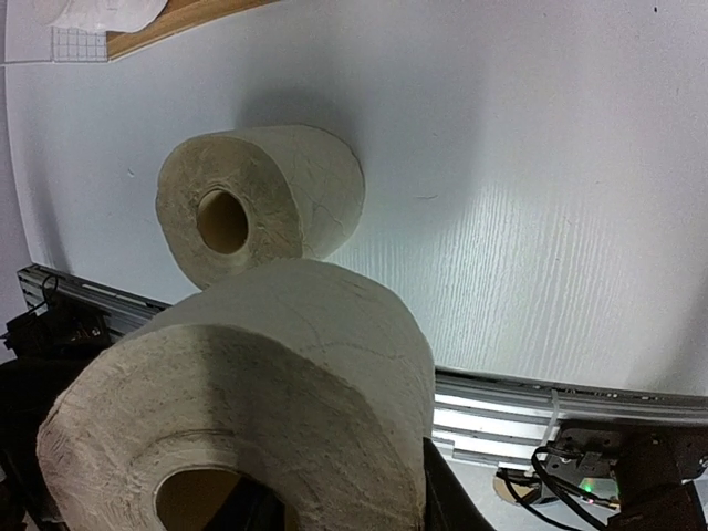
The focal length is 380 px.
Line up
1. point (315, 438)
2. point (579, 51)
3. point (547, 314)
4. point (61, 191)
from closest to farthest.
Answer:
point (315, 438) < point (579, 51) < point (547, 314) < point (61, 191)

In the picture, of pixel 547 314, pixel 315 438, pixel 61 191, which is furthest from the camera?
pixel 61 191

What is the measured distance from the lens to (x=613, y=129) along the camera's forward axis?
208 millimetres

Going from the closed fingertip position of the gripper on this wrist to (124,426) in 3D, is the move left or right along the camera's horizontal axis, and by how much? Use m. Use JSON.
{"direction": "left", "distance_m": 0.054}

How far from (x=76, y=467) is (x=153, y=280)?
38.8 cm

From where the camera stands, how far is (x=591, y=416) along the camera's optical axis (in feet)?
0.915

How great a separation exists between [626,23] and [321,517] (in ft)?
1.036

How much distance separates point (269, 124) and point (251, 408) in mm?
274

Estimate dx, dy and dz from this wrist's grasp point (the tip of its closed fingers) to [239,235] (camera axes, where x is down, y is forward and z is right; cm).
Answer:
(-7.2, 13.6, -6.6)

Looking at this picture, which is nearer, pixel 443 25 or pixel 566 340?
pixel 443 25

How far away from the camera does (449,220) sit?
10.93 inches

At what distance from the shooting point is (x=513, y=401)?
304 millimetres

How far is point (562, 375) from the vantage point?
0.943 ft

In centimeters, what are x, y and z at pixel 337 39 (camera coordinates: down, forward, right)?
(-17.2, 25.4, -0.6)

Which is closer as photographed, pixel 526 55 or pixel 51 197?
pixel 526 55

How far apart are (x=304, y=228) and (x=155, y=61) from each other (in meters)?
0.277

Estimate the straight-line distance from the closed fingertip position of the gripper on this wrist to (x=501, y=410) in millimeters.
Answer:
270

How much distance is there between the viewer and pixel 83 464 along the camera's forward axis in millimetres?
78

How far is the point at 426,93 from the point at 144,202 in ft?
1.059

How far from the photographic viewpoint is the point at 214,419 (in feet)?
0.247

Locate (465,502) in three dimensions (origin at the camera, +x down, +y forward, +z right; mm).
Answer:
(47, 63, 23)

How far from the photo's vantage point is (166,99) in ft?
1.071

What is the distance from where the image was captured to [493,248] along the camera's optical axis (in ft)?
0.896

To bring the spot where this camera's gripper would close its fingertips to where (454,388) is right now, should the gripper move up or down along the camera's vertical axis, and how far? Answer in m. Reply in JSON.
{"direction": "down", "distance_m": 0.058}

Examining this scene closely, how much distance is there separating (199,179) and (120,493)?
180 millimetres

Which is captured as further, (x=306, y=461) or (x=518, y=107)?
(x=518, y=107)

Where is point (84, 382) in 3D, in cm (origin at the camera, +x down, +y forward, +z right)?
(2.8, 7.5, -6.4)
